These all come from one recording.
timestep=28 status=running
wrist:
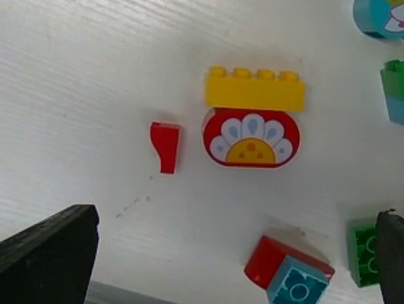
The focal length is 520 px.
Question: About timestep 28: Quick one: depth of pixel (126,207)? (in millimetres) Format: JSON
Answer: {"answer_mm": 374}

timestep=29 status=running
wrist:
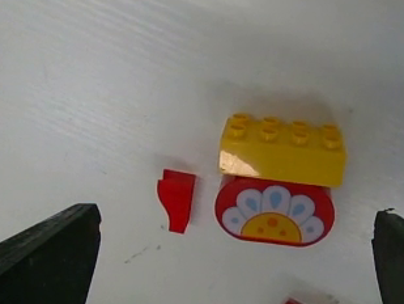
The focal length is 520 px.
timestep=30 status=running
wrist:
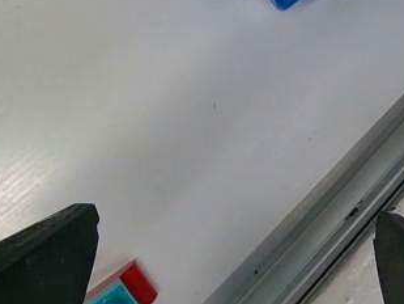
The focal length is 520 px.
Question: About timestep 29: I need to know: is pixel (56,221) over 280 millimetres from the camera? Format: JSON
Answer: {"answer": false}

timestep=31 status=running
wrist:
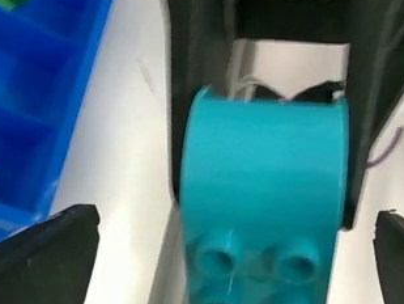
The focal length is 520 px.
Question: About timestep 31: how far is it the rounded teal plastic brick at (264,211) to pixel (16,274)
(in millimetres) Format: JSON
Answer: {"answer_mm": 50}

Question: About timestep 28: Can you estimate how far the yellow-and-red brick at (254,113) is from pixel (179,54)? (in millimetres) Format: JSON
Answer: {"answer_mm": 67}

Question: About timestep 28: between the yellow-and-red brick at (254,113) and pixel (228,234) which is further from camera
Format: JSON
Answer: {"answer": "pixel (228,234)"}

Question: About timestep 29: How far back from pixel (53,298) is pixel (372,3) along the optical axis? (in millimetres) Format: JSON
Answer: {"answer_mm": 128}

